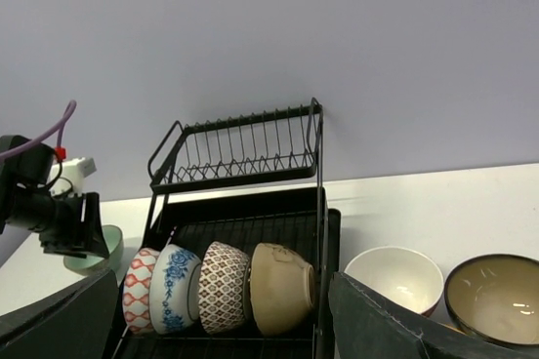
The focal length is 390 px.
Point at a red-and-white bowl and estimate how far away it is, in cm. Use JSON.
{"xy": [141, 289], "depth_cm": 47.1}
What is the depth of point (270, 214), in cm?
65.5
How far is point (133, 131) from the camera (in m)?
0.799
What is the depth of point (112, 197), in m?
0.950
